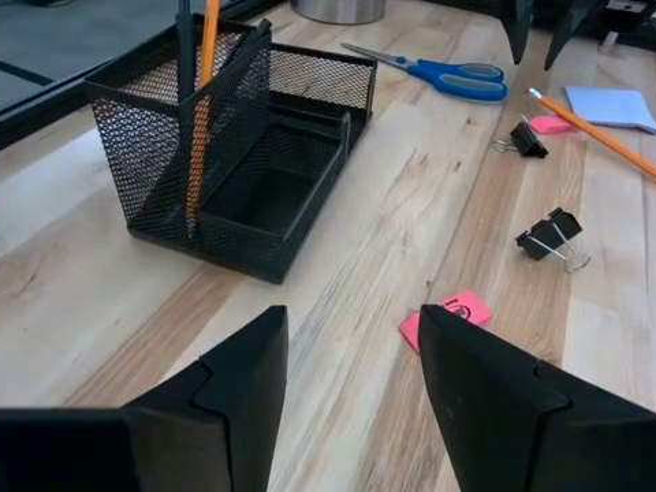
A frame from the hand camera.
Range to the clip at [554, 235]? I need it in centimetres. 27.6 cm
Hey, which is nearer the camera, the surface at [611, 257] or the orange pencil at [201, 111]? The orange pencil at [201, 111]
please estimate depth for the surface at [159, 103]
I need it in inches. 7.7 in
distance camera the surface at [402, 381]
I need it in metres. 0.219 m
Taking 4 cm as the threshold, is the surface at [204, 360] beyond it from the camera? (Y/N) Y
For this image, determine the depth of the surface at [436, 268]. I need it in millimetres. 276 mm
